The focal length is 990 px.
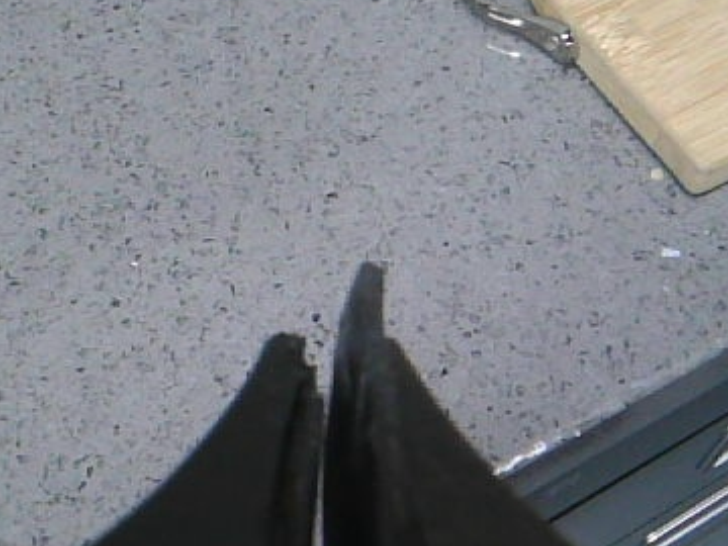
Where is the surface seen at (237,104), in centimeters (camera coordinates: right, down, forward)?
(-4.2, -5.6, 32.8)

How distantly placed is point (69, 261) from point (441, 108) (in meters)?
0.13

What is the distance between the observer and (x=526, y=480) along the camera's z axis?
0.28m

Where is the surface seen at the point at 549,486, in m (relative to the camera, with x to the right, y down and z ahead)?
(0.052, 0.059, 0.286)

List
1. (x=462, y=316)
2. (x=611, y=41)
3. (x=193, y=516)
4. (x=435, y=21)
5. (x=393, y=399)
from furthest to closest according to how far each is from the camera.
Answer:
(x=435, y=21) > (x=611, y=41) > (x=462, y=316) > (x=393, y=399) > (x=193, y=516)

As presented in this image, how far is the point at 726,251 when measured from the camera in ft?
0.95

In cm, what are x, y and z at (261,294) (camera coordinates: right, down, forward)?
(-3.0, 0.6, 29.5)

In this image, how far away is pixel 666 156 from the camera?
0.982 ft

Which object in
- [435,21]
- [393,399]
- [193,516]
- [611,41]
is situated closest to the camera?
[193,516]

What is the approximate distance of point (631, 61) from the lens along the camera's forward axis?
0.30 m

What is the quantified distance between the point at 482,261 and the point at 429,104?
60 millimetres

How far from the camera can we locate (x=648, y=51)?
30.7cm

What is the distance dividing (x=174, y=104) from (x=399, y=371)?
240 millimetres

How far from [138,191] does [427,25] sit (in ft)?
0.37

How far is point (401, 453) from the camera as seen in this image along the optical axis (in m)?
0.09

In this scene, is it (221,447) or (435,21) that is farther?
(435,21)

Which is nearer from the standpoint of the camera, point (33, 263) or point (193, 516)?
point (193, 516)

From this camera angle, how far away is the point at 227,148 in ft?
1.05

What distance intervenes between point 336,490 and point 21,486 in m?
0.19

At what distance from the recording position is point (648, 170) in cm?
30.4

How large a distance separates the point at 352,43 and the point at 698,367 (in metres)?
0.15

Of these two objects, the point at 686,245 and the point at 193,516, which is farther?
the point at 686,245

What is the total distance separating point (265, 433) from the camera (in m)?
0.10
